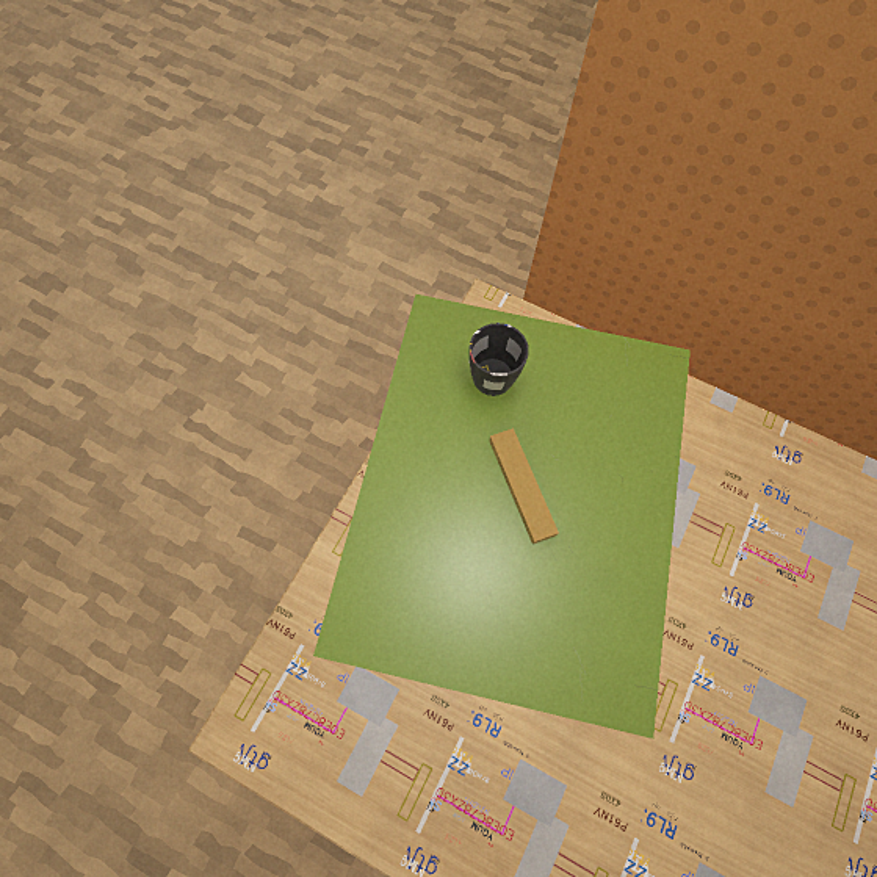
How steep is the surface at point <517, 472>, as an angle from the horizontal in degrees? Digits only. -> 1
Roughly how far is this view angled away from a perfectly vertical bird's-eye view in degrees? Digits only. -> 21
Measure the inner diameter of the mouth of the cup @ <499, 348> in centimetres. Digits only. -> 5.6
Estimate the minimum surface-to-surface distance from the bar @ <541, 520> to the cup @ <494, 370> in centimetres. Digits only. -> 4.3
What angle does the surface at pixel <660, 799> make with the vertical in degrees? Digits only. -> 90
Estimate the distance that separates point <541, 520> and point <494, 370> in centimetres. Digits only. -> 17.6
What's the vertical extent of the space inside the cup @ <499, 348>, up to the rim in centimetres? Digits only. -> 6.0
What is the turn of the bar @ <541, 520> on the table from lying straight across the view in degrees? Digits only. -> 70
